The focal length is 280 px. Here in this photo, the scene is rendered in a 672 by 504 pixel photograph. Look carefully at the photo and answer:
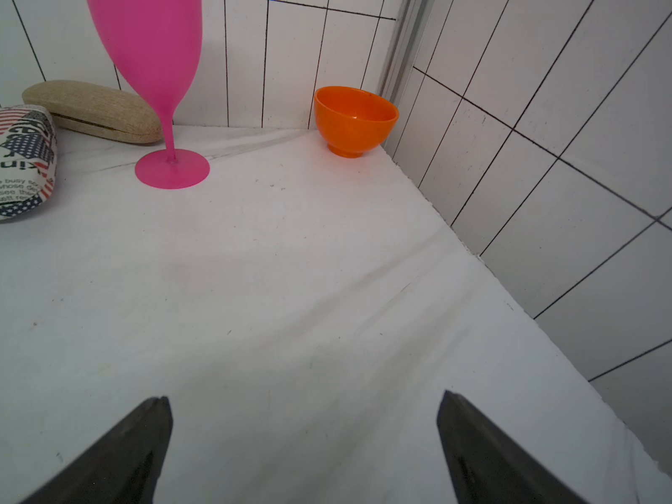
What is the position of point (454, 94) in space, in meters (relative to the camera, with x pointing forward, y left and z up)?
(0.396, -0.154, 0.196)

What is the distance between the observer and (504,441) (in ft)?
0.258

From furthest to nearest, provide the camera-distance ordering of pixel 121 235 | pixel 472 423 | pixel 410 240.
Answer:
pixel 410 240, pixel 121 235, pixel 472 423

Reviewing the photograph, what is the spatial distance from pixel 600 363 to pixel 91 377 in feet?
1.274

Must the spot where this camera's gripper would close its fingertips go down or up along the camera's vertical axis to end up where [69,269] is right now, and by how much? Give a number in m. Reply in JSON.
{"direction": "up", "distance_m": 0.039}

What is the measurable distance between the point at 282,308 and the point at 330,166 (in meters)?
0.219

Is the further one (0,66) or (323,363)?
(0,66)

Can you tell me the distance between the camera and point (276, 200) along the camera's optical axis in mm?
292

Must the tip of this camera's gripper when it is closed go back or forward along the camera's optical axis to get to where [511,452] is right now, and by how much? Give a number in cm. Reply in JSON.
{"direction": "back", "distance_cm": 2.0}

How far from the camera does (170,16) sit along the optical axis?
192 millimetres

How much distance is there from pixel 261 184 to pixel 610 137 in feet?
1.016

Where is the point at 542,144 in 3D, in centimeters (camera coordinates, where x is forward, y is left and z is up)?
(30.5, -20.1, 9.9)

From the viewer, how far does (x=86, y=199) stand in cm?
22.7

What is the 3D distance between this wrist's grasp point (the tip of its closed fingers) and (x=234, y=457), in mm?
75

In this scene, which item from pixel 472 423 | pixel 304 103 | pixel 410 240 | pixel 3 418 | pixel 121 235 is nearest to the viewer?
pixel 472 423

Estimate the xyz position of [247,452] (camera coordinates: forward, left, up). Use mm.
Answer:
(140, 46, -96)

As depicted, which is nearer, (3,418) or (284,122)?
(3,418)

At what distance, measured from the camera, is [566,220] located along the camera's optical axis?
0.291 m

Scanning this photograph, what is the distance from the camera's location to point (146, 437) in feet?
0.245

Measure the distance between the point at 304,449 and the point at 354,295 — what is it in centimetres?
11.0

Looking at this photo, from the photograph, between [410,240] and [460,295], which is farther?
[410,240]

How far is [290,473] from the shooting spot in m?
0.140

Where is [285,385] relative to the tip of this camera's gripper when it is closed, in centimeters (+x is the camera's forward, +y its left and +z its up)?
(7.4, 2.1, -2.5)

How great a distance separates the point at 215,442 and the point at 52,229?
20.2cm

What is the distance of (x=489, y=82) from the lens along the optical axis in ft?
1.161

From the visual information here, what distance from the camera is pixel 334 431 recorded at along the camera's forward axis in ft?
0.524

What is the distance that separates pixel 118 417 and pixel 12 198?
7.05 inches
